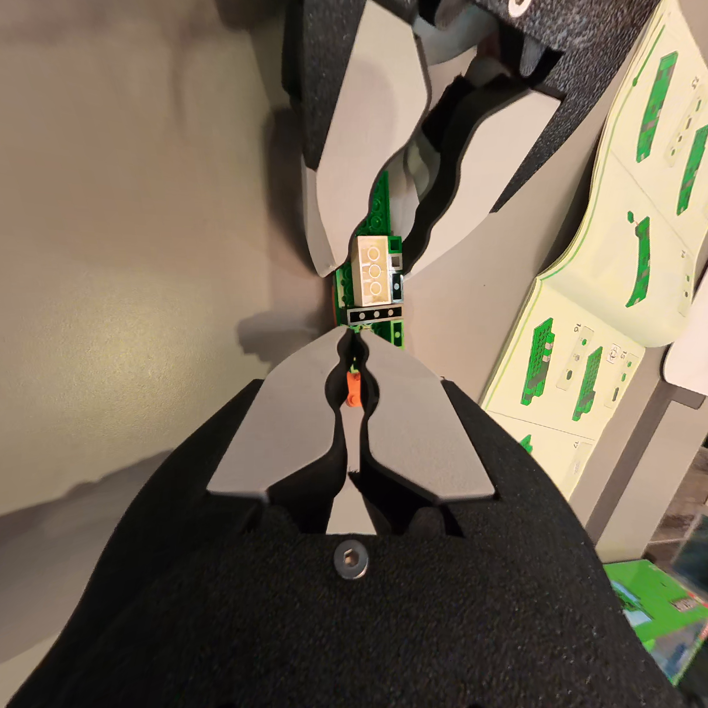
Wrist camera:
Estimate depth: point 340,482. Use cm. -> 7.9 centimeters.
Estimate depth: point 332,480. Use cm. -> 7.2 centimeters.
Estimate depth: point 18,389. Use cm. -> 12.0 centimeters.
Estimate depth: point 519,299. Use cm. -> 21.2 centimeters.
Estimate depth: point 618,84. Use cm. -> 19.5 centimeters.
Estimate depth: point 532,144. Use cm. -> 10.6 centimeters.
